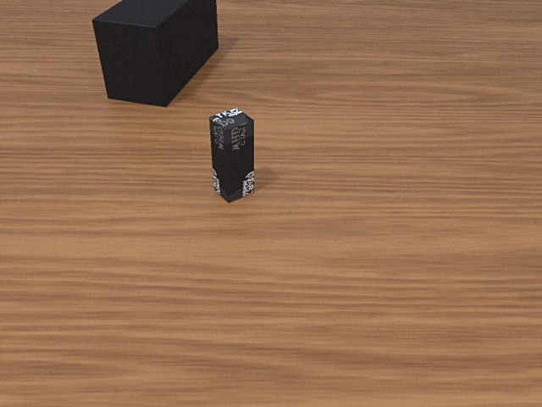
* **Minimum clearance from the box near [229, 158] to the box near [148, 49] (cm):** 11.2
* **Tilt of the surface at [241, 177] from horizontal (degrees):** 90
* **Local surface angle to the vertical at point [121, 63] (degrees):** 0
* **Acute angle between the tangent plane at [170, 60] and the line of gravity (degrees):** 0
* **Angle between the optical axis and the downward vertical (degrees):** 51
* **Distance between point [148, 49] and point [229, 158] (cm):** 13.7
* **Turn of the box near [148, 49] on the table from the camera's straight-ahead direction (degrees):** 14
